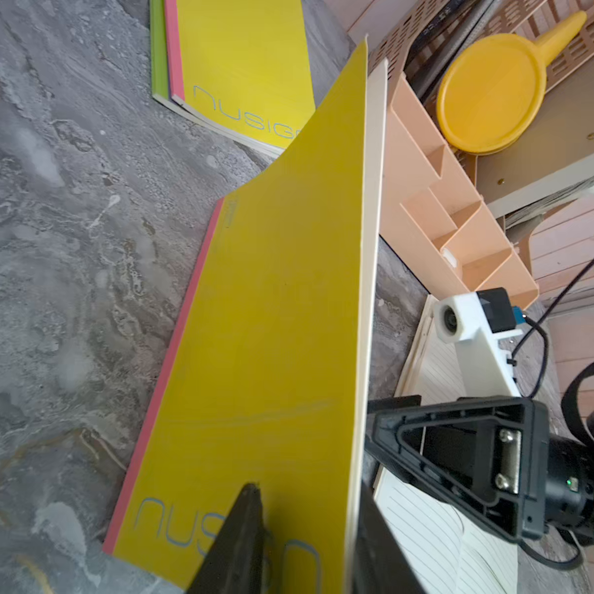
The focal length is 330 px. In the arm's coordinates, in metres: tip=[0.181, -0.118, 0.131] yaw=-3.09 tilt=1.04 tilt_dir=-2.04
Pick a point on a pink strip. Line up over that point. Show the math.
Pink strip: at (211, 229)
Going straight down, the gripper lands at: (213, 478)
Offset right in the image ≈ 0.014 m
Offset up in the image ≈ 0.147 m
Image right, in the arm's axes = (cos(yaw), sin(yaw)) = (cos(-3.09), sin(-3.09)) = (-0.999, -0.052)
Image up, in the arm's axes = (-sin(yaw), cos(yaw)) = (0.052, -0.999)
Move = offset right × image right + offset up × image up = 0.014 × (-0.999, -0.052) + 0.147 × (0.052, -0.999) = (-0.006, -0.148) m
Target = tip + move = (0.181, -0.118) + (-0.006, -0.148) = (0.175, -0.266) m
Length of the move = √((-0.006)² + (-0.148)²) = 0.148 m
Already lined up (within 0.02 m)? 0.148 ≥ 0.02, so no
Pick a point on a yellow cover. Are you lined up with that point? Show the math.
Yellow cover: at (240, 77)
Going straight down, the gripper lands at: (213, 478)
Offset right in the image ≈ 0.022 m
Offset up in the image ≈ 0.295 m
Image right, in the arm's axes = (cos(yaw), sin(yaw)) = (cos(-3.09), sin(-3.09)) = (-0.999, -0.052)
Image up, in the arm's axes = (-sin(yaw), cos(yaw)) = (0.052, -0.999)
Move = offset right × image right + offset up × image up = 0.022 × (-0.999, -0.052) + 0.295 × (0.052, -0.999) = (-0.007, -0.296) m
Target = tip + move = (0.181, -0.118) + (-0.007, -0.296) = (0.174, -0.414) m
Length of the move = √((-0.007)² + (-0.296)²) = 0.296 m
Lined up (within 0.02 m)? 0.296 ≥ 0.02, so no
